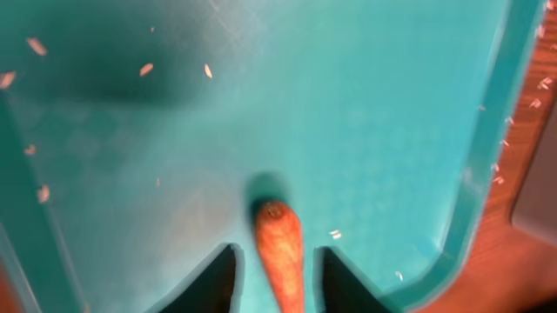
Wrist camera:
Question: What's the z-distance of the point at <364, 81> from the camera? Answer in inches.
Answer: 6.5

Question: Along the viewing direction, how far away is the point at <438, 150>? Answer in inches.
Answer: 8.2

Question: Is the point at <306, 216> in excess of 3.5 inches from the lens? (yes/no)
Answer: Yes.

